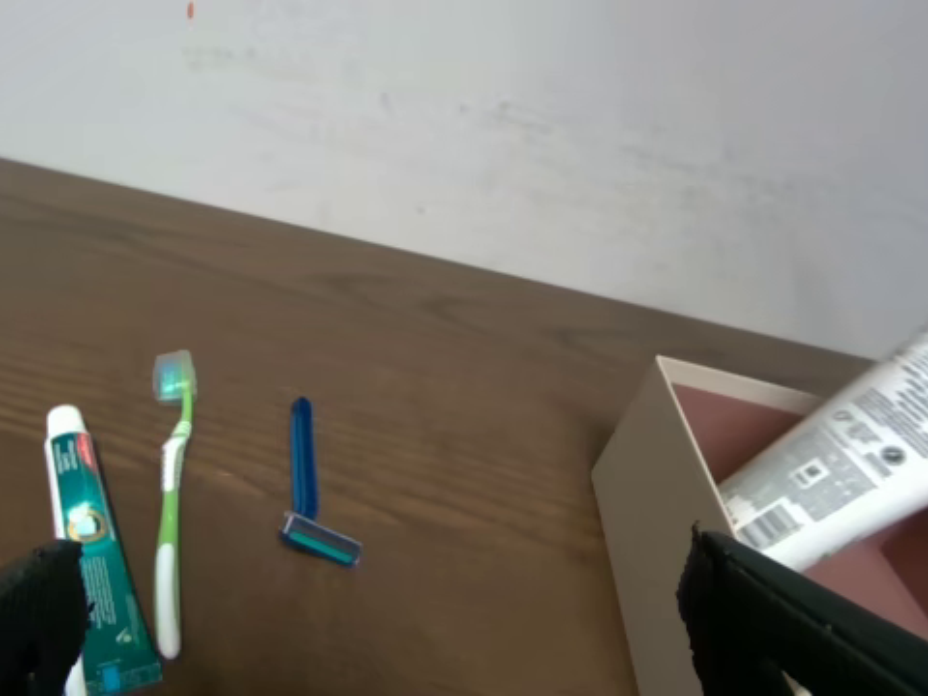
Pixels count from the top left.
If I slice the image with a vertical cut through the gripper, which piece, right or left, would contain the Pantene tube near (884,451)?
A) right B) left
A
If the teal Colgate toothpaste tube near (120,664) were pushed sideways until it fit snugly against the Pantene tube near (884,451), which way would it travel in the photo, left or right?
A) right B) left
A
